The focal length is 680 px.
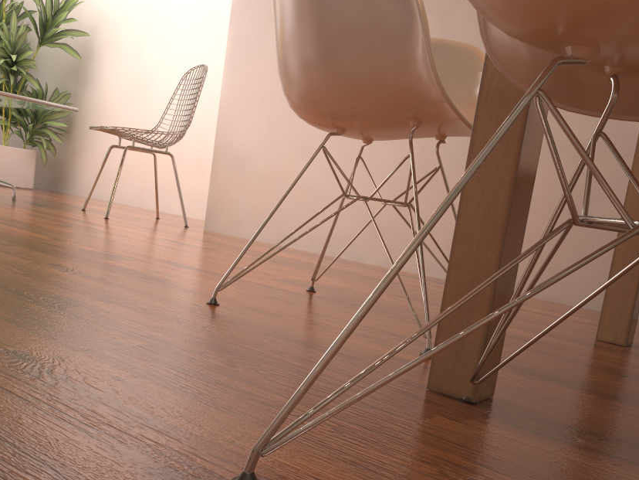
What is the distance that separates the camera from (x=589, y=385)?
120 cm

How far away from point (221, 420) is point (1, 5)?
5665 millimetres

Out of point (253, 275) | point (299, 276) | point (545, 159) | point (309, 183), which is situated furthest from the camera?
point (309, 183)

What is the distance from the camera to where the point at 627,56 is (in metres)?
0.60

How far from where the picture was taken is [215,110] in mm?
4692

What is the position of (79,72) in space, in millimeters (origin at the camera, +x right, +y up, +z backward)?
(-1951, 1353, -5617)

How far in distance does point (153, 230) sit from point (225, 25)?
2030 millimetres

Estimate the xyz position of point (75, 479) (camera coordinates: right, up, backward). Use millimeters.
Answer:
(-200, -195, -539)

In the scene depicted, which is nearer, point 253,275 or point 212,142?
point 253,275

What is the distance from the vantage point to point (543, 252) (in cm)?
263

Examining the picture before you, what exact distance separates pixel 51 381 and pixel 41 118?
517 cm

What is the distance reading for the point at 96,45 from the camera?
5.49m

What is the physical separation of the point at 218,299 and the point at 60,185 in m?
4.67

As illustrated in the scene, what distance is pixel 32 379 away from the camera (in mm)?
777

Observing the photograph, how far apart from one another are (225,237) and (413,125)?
6.94 feet

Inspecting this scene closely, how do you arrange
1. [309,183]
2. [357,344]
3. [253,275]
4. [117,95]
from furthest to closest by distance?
[117,95]
[309,183]
[253,275]
[357,344]

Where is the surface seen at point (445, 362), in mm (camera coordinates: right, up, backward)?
(184, -178, -986)

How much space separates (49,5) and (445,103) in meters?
4.92

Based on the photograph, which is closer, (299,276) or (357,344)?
(357,344)

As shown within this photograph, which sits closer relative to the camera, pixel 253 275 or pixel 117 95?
pixel 253 275

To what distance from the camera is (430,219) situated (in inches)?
22.9

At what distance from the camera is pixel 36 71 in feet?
19.6

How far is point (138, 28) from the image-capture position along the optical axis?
5190 millimetres
